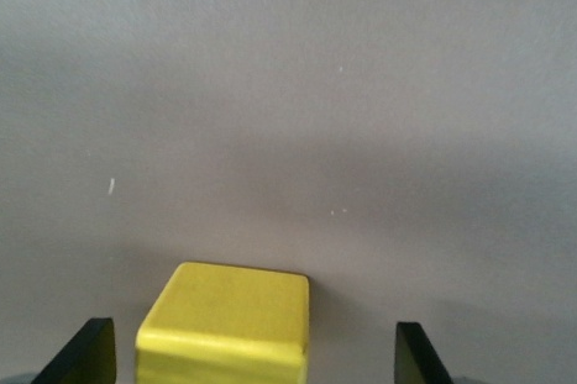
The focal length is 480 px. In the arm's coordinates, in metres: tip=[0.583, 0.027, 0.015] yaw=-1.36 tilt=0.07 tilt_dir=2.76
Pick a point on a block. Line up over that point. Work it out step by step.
Block: pixel (224, 357)
Where the gripper would land: (259, 333)
Offset right in the image ≈ -0.006 m
Offset up in the image ≈ 0.009 m (measured in the arm's xy plane; from this camera angle, the point appears below the landing spot)
Image right, in the arm's axes = (cos(yaw), sin(yaw)) = (cos(-1.36), sin(-1.36)) = (0.209, -0.978)
Image up, in the arm's axes = (-sin(yaw), cos(yaw)) = (0.978, 0.209)
Move = offset right · image right + offset up · image up = -0.006 · (0.209, -0.978) + 0.009 · (0.978, 0.209) = (0.008, 0.008) m
Goal = tip + move = (0.583, 0.027) + (0.008, 0.008) = (0.591, 0.035) m
Length of the move = √(0.008² + 0.008²) = 0.011 m
Already lined up (within 0.02 m)? 0.011 < 0.02, so yes
